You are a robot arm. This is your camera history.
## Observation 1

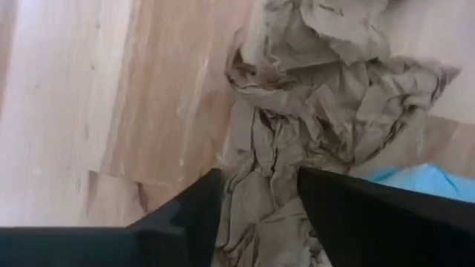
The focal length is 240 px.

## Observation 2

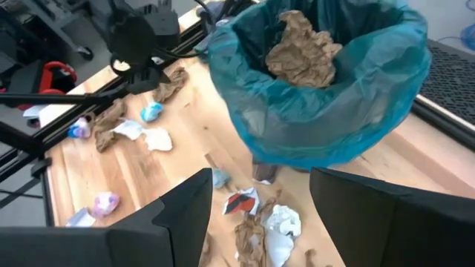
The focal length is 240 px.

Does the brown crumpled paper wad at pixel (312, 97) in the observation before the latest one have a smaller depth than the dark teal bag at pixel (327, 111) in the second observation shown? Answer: yes
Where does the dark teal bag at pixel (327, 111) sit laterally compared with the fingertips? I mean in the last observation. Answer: right: 7.3 centimetres
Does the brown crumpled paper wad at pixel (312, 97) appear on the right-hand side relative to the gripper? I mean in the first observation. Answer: yes
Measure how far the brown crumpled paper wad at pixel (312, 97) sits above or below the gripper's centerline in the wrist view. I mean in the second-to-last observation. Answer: up: 3.7 centimetres
